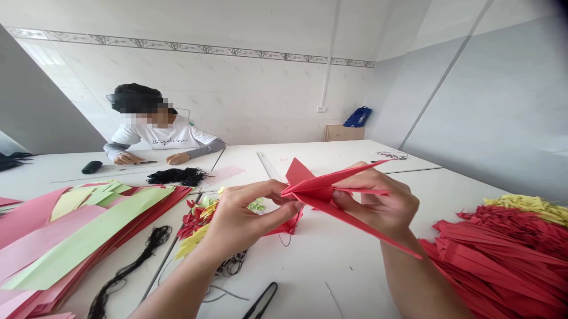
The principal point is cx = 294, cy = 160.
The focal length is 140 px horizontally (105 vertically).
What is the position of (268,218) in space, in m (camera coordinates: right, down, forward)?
(-0.026, 0.079, 0.143)

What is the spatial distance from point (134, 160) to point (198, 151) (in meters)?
0.300

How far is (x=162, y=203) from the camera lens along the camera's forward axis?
1.571 ft

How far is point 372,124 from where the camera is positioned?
6.589 ft

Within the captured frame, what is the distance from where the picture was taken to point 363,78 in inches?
71.00

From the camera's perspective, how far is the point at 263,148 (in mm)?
1003

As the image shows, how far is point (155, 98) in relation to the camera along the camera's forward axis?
2.389 feet

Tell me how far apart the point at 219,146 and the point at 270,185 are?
998 millimetres

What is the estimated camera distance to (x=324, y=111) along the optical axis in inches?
80.84

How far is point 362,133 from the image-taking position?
2.206 metres

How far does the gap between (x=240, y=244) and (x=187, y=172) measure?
0.623m

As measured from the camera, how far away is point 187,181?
1.876 feet

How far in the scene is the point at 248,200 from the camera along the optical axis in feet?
0.451

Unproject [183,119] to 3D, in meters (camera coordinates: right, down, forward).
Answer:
(-0.689, -0.336, 0.884)

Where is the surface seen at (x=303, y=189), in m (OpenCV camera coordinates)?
(0.009, 0.037, 0.131)
